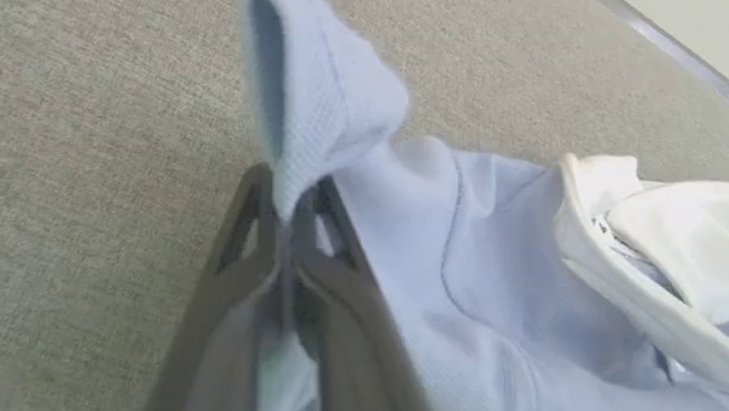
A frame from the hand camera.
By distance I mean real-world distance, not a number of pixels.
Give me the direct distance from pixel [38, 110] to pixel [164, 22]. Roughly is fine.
0.05 metres
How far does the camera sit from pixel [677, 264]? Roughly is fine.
0.27 metres
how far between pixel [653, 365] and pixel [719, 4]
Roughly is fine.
1.20 metres
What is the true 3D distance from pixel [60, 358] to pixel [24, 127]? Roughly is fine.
0.06 metres
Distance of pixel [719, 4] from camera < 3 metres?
yes
